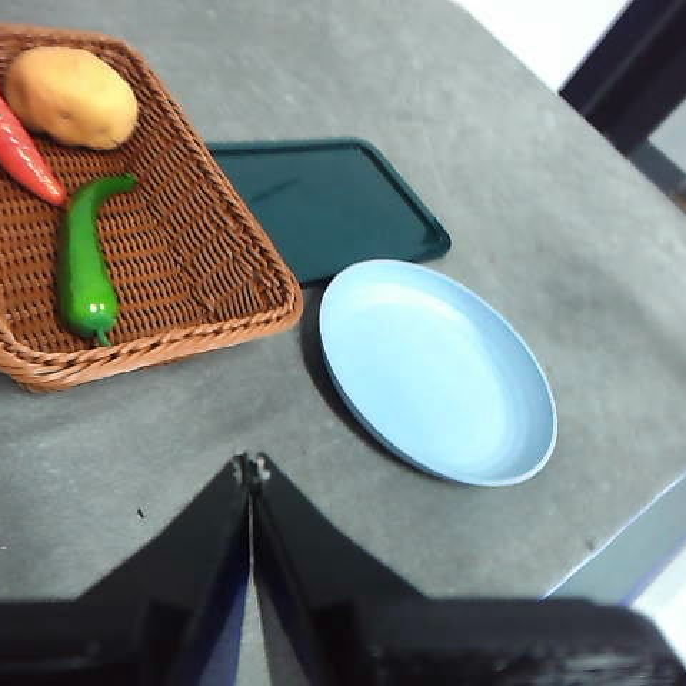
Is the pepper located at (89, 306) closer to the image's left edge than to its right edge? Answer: yes
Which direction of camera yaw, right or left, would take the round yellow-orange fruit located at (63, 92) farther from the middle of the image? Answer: right
